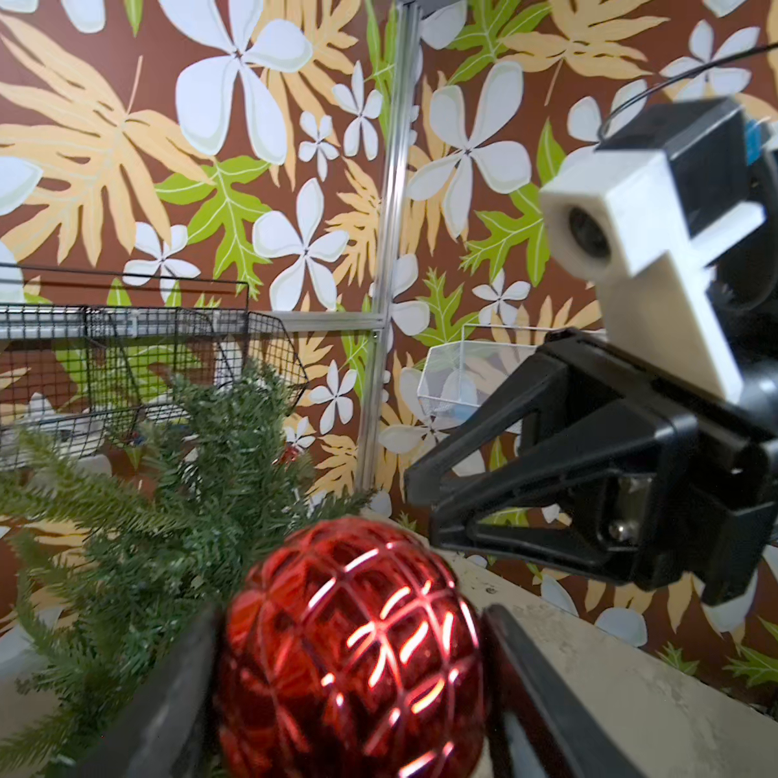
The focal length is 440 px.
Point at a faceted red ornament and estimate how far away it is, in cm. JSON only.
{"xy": [350, 662], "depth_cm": 6.8}
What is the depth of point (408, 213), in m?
0.900
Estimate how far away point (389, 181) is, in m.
0.888
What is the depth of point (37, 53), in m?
0.437
